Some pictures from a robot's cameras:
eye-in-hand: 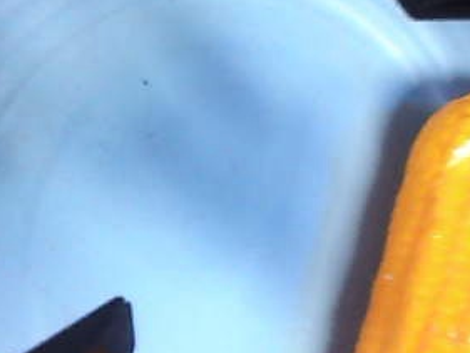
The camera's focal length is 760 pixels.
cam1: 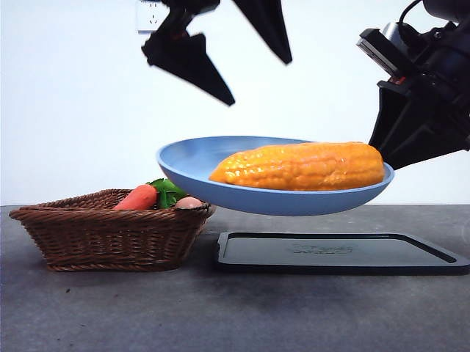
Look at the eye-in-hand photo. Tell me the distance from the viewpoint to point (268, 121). 24.0cm
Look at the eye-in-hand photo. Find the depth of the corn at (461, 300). 21.4cm
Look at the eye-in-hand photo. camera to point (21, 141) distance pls 22.0cm
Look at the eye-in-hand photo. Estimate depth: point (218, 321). 23.4cm
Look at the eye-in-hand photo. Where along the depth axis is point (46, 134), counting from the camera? 22.3cm
